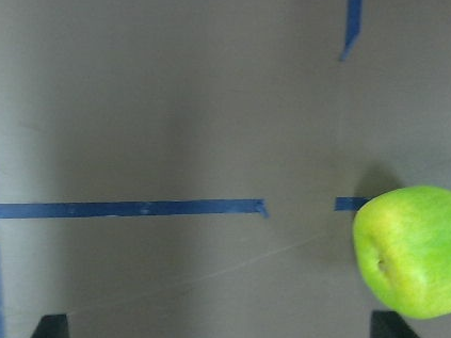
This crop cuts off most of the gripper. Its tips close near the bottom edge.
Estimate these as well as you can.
L/R of the apple w.r.t. gripper - Right.
forward reach from the fingertips to the apple - 138 millimeters.
